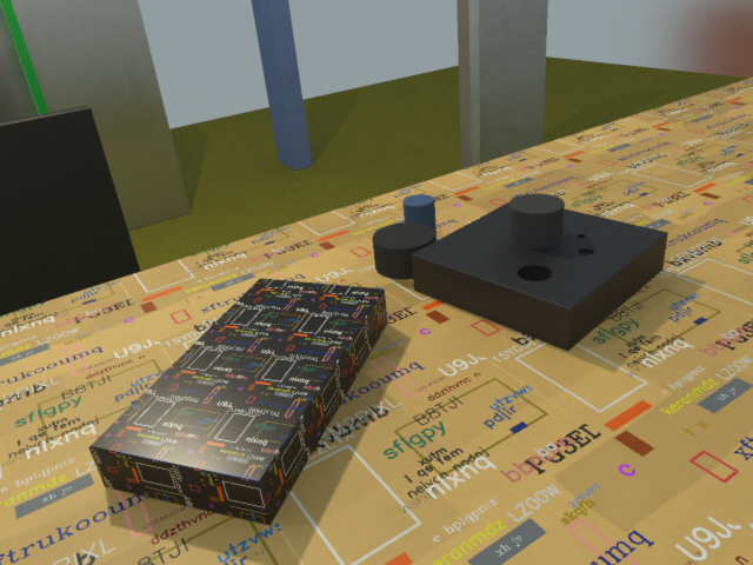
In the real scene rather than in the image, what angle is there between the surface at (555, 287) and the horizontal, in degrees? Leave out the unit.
0
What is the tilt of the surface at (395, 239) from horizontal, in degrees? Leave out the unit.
0
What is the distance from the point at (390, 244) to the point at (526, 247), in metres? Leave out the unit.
0.119
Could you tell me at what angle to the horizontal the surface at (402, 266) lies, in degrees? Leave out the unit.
90
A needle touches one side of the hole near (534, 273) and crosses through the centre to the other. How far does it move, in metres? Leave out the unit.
0.026
